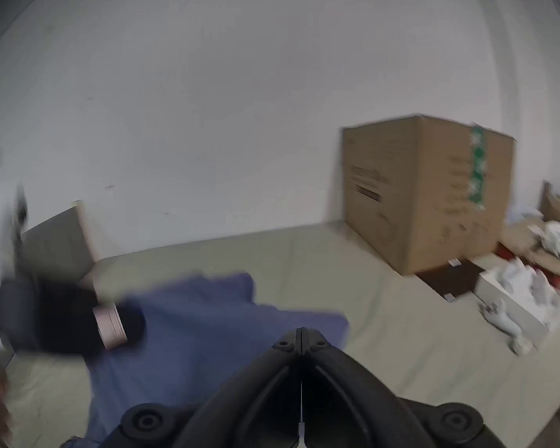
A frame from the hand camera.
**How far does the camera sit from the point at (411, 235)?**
About 57.0 centimetres

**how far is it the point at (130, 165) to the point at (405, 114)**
About 148.5 centimetres

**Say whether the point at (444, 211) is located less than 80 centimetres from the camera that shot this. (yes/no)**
Yes

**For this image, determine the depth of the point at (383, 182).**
About 70.6 centimetres

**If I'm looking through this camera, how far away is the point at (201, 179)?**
About 104.6 centimetres

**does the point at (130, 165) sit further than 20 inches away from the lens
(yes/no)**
Yes

